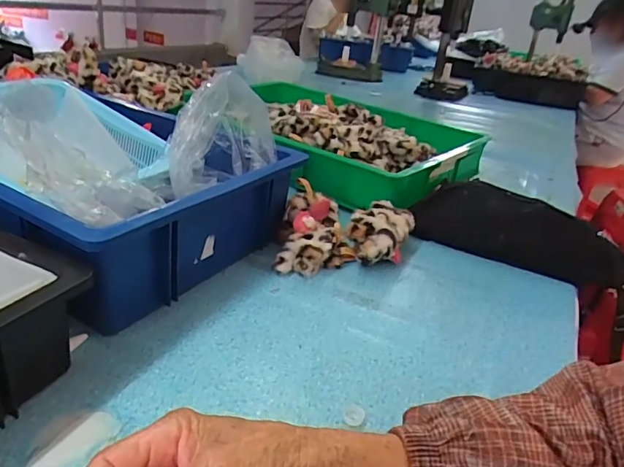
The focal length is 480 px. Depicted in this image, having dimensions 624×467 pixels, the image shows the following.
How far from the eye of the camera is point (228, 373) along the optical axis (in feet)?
1.317

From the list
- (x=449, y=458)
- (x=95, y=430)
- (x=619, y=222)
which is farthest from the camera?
(x=619, y=222)

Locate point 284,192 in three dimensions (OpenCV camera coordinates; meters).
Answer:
(-0.033, -0.050, 0.572)

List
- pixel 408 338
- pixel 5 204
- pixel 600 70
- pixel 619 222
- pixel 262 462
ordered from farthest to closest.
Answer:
pixel 600 70, pixel 619 222, pixel 408 338, pixel 5 204, pixel 262 462

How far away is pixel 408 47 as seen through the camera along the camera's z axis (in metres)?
2.455

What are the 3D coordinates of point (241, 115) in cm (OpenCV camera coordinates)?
(-8.7, -14.5, 58.5)

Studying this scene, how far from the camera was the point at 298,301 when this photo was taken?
1.651 feet

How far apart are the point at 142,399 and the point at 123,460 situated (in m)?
0.138

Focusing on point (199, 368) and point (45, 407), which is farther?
point (199, 368)

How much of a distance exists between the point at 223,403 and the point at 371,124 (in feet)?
2.013

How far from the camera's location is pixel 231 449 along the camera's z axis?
238 mm

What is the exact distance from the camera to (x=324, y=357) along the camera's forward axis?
1.408 ft

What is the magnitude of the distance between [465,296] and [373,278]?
0.106m

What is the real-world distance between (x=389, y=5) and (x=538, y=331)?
80.17 inches

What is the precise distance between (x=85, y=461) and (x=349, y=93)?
1.717 meters

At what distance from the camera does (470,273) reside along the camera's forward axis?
23.41 inches

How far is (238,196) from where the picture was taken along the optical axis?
50.4cm

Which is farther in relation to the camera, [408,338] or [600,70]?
[600,70]

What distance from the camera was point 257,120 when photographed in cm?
58.9

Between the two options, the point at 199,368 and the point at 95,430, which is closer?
the point at 95,430

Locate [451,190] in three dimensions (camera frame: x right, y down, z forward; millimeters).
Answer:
(190, -58, 649)

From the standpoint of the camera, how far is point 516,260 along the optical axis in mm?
621

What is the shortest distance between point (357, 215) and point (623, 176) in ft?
7.853
